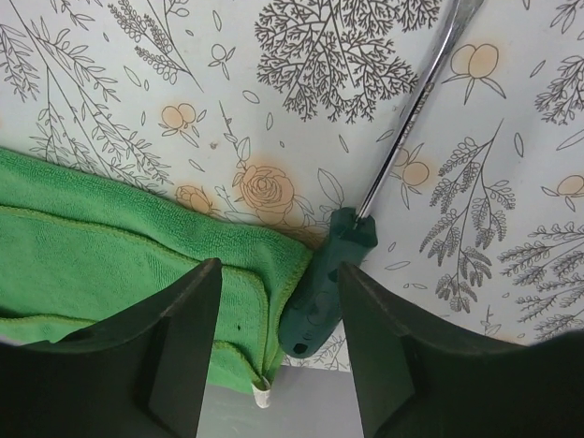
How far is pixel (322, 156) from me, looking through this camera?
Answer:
Depth: 15.8cm.
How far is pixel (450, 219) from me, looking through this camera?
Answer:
Depth: 16.8cm.
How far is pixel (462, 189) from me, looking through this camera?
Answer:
Depth: 15.7cm.
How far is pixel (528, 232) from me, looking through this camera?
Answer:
Depth: 16.5cm.
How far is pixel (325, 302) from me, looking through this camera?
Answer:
Depth: 17.7cm.
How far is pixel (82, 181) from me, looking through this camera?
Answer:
Depth: 17.5cm.
